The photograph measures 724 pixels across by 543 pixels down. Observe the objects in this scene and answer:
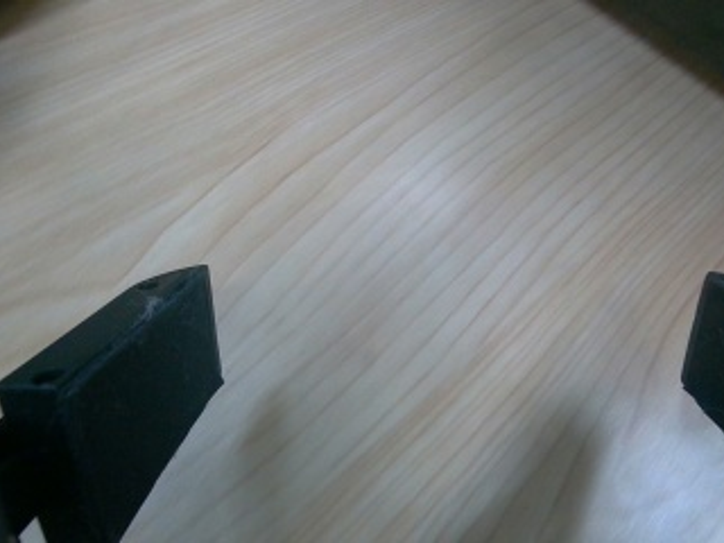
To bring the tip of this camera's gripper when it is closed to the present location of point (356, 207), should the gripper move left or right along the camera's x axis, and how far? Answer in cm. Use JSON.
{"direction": "left", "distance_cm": 2.1}

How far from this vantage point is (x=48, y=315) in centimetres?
12.6

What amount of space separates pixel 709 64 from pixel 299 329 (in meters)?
0.172

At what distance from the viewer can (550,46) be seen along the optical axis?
0.561ft

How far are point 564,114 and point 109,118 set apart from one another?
0.143 metres

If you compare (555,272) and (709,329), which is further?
(555,272)

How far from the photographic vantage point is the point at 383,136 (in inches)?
5.97

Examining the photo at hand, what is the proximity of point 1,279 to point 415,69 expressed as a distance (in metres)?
0.134

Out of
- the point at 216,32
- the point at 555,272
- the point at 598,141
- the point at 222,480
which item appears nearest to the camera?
the point at 222,480

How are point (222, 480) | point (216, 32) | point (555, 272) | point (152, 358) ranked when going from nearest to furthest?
point (152, 358) < point (222, 480) < point (555, 272) < point (216, 32)

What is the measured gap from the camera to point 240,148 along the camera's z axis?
0.151m

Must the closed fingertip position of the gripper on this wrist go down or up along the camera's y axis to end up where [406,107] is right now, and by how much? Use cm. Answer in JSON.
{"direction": "up", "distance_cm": 5.5}

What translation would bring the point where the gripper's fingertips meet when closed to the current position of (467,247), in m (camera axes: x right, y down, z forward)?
(0.009, -0.009, 0.022)

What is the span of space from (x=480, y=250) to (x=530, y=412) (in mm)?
44

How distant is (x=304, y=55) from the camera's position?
0.170 meters

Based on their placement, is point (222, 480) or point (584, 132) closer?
point (222, 480)

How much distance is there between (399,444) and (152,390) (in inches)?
2.21

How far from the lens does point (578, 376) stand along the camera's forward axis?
0.374 ft

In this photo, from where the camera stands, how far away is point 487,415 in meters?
0.110

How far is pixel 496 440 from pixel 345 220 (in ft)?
0.226

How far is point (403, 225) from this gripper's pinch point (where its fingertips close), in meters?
0.031

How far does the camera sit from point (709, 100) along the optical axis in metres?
0.157

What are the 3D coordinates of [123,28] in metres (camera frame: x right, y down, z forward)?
(-0.083, -0.085, 0.178)

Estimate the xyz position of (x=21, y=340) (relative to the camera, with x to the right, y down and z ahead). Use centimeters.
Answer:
(-8.0, 1.6, 12.3)

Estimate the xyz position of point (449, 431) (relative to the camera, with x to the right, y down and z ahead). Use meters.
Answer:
(0.020, 0.036, 0.109)

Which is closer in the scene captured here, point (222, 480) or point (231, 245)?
point (222, 480)

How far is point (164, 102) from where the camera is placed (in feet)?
0.525
